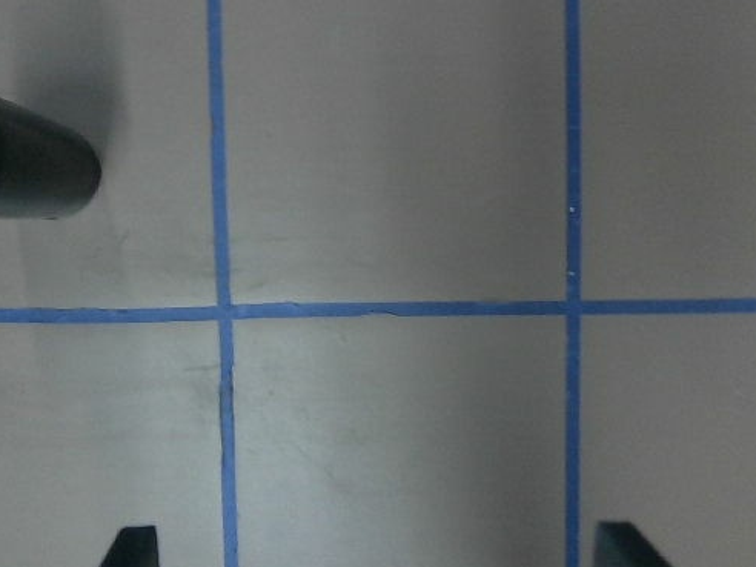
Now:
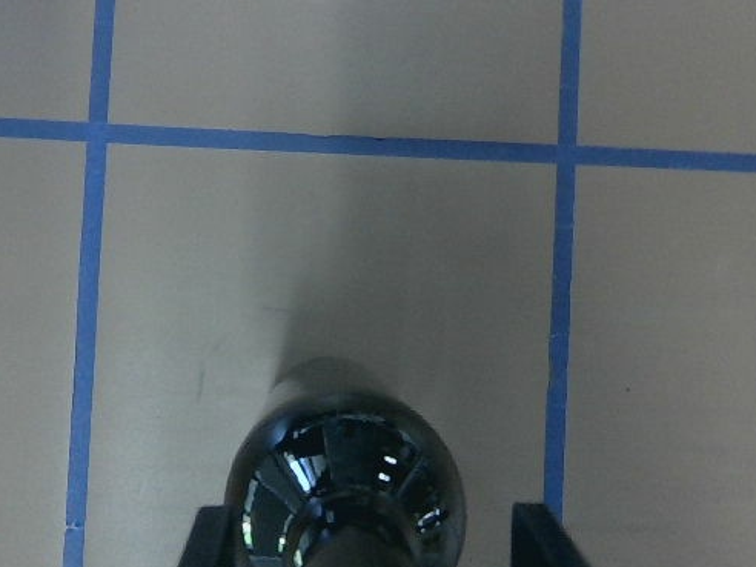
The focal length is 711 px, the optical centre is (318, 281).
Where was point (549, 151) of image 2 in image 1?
out of view
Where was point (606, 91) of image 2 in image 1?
out of view
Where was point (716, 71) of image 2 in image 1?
out of view
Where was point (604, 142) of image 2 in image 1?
out of view
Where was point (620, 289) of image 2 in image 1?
[261, 61]
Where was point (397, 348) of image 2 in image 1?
[99, 116]
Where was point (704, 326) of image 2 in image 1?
[327, 85]
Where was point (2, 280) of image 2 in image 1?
out of view
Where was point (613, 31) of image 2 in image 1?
out of view
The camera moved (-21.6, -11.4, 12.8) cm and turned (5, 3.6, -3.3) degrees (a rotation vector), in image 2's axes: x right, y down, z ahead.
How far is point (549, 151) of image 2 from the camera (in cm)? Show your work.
In image 1: out of view, so can't triangulate
Estimated depth ≈ 36.4 cm
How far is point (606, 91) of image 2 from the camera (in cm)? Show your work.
In image 1: out of view, so can't triangulate
Estimated depth ≈ 36.5 cm
